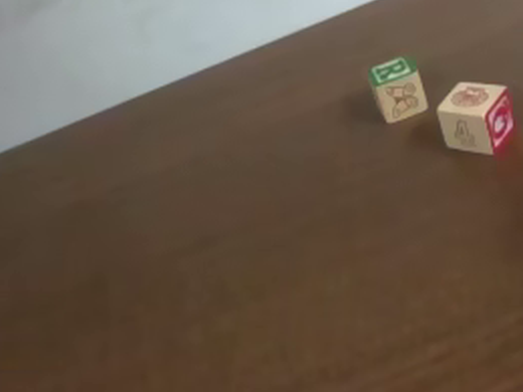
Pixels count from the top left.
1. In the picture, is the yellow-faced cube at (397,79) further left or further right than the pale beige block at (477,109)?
left
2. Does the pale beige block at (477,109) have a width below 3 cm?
No.
